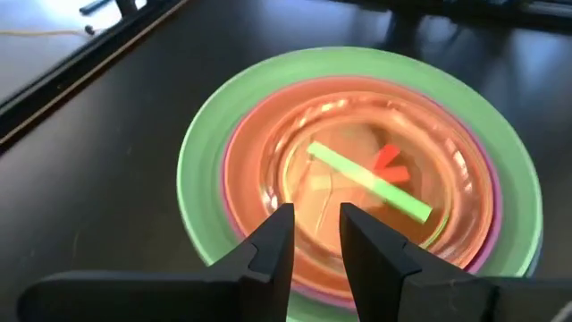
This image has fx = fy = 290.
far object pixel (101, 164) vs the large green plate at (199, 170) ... pixel (101, 164)
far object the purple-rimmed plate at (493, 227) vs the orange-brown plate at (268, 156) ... the orange-brown plate
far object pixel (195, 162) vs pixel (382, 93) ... pixel (382, 93)
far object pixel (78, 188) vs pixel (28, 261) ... pixel (78, 188)
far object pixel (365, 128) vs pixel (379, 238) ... pixel (365, 128)
